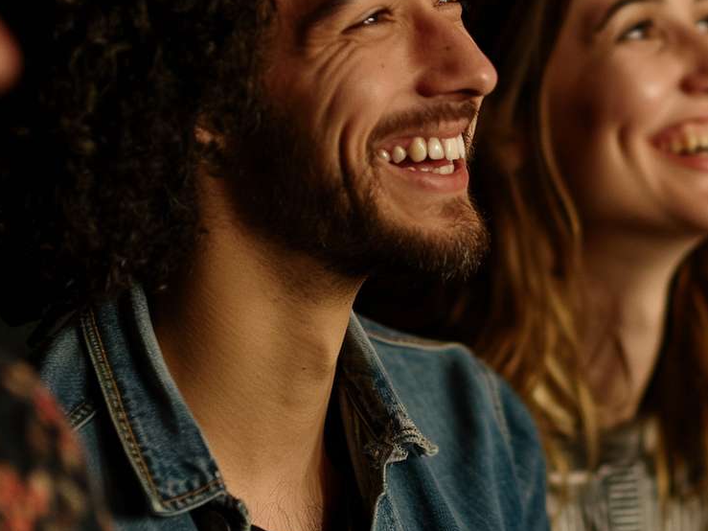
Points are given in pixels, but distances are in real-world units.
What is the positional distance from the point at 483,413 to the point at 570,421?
0.22 m

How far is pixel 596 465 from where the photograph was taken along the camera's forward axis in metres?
1.70

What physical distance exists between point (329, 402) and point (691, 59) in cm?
52

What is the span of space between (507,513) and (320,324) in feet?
0.82

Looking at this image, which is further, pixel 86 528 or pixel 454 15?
pixel 454 15

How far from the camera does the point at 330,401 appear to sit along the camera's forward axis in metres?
1.45

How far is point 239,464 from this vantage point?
1345 millimetres

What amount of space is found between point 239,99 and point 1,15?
0.62 feet

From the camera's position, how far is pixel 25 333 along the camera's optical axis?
2.32m

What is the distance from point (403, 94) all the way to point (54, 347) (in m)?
0.31

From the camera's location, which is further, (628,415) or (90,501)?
(628,415)

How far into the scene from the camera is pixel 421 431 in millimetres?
1427

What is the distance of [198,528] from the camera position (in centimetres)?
127

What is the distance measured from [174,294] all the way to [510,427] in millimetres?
336

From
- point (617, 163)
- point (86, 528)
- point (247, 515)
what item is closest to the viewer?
point (86, 528)

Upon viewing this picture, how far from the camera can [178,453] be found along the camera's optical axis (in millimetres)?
1272

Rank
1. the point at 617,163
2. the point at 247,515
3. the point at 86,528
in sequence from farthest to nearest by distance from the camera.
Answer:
the point at 617,163 → the point at 247,515 → the point at 86,528

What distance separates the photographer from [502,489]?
4.86ft

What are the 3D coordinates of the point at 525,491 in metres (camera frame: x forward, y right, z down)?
(1.52, 0.14, 0.19)

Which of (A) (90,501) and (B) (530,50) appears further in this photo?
(B) (530,50)

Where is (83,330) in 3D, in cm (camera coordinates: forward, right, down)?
(134, -19, 5)

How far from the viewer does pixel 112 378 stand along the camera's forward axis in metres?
1.31

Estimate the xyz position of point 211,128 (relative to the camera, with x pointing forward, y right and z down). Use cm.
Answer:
(136, -11, -10)
